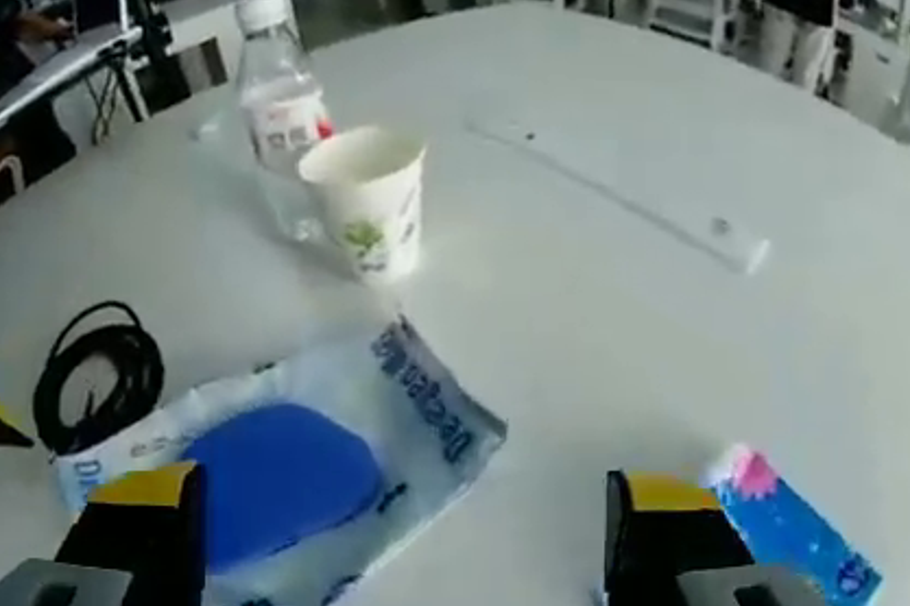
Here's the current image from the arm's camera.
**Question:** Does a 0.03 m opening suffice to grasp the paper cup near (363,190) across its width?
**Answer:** No.

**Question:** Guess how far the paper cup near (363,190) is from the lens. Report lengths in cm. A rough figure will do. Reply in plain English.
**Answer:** The distance between the lens and the paper cup near (363,190) is 24 cm.

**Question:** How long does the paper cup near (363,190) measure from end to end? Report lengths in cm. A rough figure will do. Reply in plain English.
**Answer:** The span of the paper cup near (363,190) along its longest direction is 9 cm.

